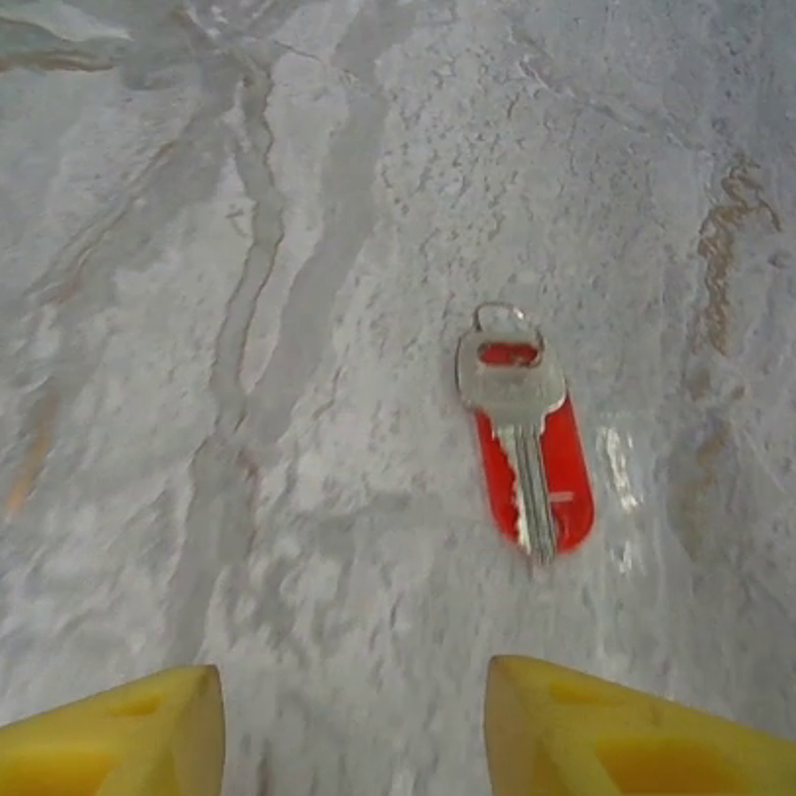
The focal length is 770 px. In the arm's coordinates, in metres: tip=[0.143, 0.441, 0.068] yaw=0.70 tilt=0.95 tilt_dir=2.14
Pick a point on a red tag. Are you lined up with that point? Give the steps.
Red tag: pixel (561, 438)
Where the gripper would land, going straight down: (309, 738)
Gap right in the image: about 0.053 m
Gap up in the image: about 0.060 m
Image right, in the arm's axes = (cos(yaw), sin(yaw)) = (cos(0.70), sin(0.70)) = (0.765, 0.644)
Image up, in the arm's axes = (-sin(yaw), cos(yaw)) = (-0.644, 0.765)
Move = gap right * image right + gap up * image up = 0.053 * (0.765, 0.644) + 0.060 * (-0.644, 0.765) = (0.002, 0.080) m
Goal = tip + move = (0.143, 0.441) + (0.002, 0.080) = (0.145, 0.521) m
Length of the move = sqrt(0.002^2 + 0.080^2) = 0.080 m
Lined up (within 0.02 m)? 0.080 >= 0.02, so no
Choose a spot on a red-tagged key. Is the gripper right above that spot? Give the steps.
Red-tagged key: pixel (512, 387)
Where the gripper would land, going straight down: (309, 738)
Gap right in the image: about 0.043 m
Gap up in the image: about 0.071 m
Image right, in the arm's axes = (cos(yaw), sin(yaw)) = (cos(0.70), sin(0.70)) = (0.765, 0.644)
Image up, in the arm's axes = (-sin(yaw), cos(yaw)) = (-0.644, 0.765)
Move = gap right * image right + gap up * image up = 0.043 * (0.765, 0.644) + 0.071 * (-0.644, 0.765) = (-0.013, 0.082) m
Goal = tip + move = (0.143, 0.441) + (-0.013, 0.082) = (0.130, 0.523) m
Length of the move = sqrt((-0.013)^2 + 0.082^2) = 0.083 m
Lined up (within 0.02 m)? 0.083 >= 0.02, so no
